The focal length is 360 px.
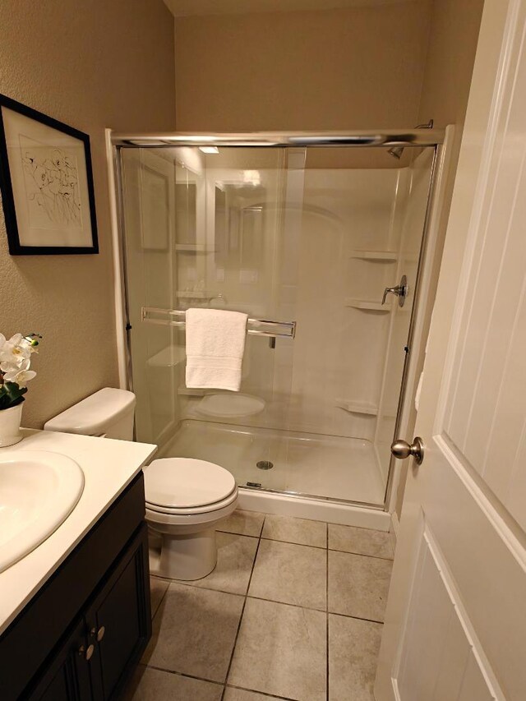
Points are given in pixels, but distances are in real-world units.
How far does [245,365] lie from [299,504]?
821 mm

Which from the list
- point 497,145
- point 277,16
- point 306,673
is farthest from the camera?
point 277,16

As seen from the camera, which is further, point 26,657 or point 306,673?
point 306,673

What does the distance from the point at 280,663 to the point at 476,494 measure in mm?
1125

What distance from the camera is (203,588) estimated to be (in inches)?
61.2

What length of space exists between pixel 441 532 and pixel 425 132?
146 cm

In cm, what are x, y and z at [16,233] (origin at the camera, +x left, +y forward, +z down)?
(79, 117, -38)

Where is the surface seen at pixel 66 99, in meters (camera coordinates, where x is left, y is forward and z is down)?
(0.73, 1.36, -0.94)

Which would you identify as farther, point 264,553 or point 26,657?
point 264,553

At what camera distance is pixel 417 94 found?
2.10 m

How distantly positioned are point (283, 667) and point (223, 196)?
2153 millimetres

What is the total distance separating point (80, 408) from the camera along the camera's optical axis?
1494mm

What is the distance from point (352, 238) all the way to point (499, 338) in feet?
6.51

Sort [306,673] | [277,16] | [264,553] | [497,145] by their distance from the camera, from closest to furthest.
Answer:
[497,145], [306,673], [264,553], [277,16]

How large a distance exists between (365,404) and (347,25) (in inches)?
90.8

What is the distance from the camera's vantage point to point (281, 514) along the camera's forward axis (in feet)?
6.61

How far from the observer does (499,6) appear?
0.65 metres

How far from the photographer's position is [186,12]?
2.12 m

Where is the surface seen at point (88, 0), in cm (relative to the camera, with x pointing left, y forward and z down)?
(68, 141, -136)

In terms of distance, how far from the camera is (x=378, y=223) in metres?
2.37

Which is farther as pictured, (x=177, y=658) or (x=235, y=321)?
(x=235, y=321)

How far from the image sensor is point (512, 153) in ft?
1.92

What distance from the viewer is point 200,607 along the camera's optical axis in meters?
1.47
